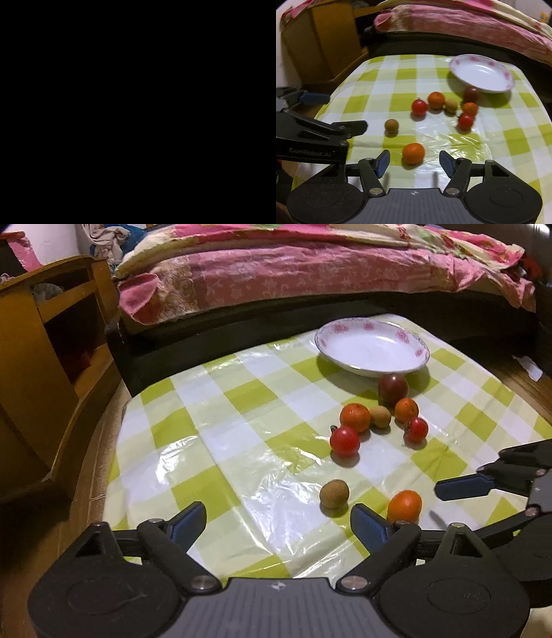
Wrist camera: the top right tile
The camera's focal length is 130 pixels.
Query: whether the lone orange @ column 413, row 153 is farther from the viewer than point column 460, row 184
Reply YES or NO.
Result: YES
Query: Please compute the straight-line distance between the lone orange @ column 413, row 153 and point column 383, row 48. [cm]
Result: 40.3
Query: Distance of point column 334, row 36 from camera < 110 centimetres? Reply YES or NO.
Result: YES
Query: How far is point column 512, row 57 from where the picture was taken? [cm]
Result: 33.5
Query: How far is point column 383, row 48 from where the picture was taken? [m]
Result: 0.428
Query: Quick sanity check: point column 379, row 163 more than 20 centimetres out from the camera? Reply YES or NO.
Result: NO
